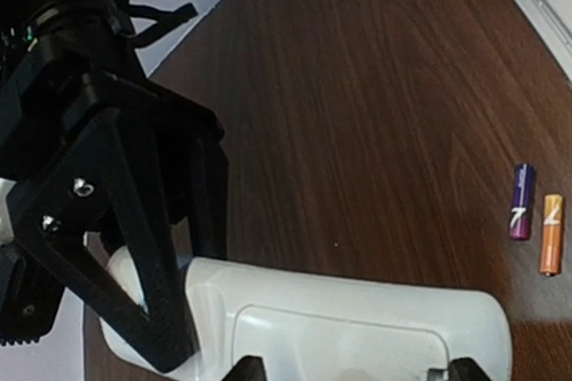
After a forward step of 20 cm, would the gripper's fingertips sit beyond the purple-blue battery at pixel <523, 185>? yes
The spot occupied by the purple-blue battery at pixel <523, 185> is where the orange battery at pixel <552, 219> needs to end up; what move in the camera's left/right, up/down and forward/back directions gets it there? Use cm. left by 1.1 cm, up by 1.7 cm and forward by 1.8 cm
